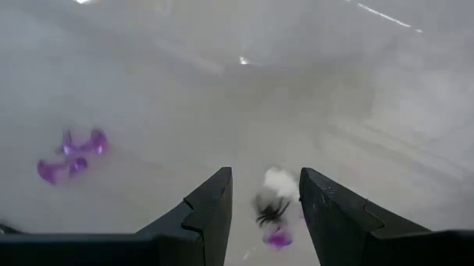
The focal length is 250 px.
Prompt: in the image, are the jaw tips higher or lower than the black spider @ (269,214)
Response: higher

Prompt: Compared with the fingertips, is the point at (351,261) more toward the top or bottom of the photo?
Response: bottom

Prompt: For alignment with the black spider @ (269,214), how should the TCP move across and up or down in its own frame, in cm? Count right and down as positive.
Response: [0.7, 7.6]

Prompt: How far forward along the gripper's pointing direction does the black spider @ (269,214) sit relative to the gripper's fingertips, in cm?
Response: 7.8

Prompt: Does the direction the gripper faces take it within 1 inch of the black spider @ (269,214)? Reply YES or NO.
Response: NO

